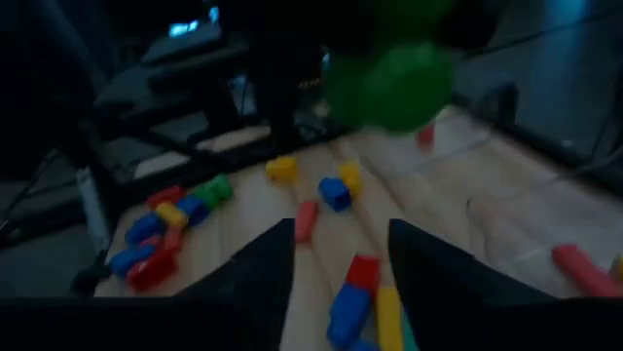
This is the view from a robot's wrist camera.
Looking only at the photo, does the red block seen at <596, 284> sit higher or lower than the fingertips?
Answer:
lower
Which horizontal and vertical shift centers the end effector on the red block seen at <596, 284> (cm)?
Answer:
right 26.9; down 15.3
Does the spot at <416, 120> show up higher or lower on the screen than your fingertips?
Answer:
higher
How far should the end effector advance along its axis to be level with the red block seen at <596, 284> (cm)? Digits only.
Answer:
15.8
